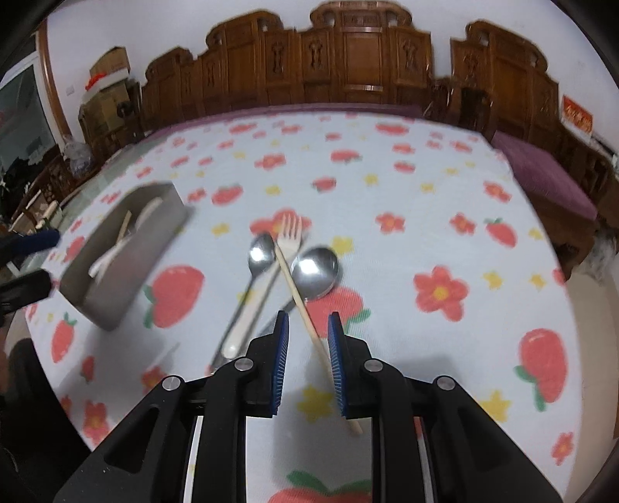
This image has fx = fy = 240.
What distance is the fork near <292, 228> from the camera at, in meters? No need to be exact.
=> 0.26
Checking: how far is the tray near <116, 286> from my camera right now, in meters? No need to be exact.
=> 0.20
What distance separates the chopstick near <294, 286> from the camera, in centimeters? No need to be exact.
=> 21
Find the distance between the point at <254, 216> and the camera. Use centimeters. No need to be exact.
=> 29
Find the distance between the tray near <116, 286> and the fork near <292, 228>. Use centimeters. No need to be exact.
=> 21
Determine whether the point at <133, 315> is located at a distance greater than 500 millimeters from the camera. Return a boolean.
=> False
